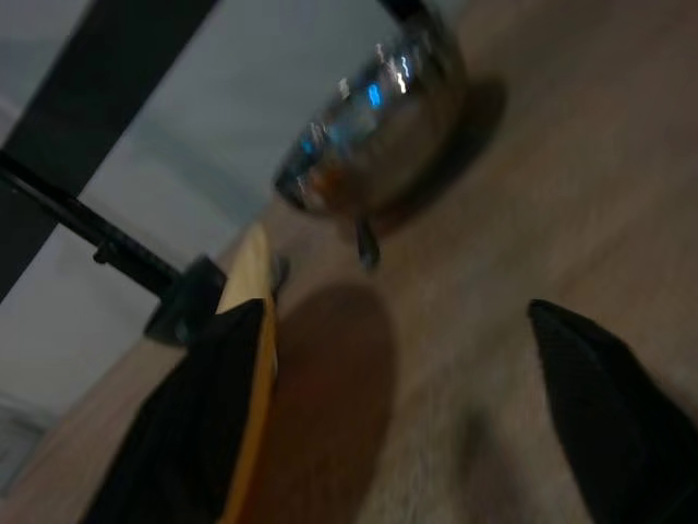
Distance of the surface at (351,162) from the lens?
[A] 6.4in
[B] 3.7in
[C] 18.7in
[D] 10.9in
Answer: [D]
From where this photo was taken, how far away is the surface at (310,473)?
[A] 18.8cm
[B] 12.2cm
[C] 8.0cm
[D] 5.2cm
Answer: [A]
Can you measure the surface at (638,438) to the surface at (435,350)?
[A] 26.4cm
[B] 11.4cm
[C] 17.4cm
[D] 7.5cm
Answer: [B]
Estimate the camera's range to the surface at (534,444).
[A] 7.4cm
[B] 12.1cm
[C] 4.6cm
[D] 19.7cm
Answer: [B]
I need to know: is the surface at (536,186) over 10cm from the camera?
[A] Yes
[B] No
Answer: [A]
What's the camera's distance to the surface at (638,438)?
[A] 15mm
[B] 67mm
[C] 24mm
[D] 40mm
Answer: [B]
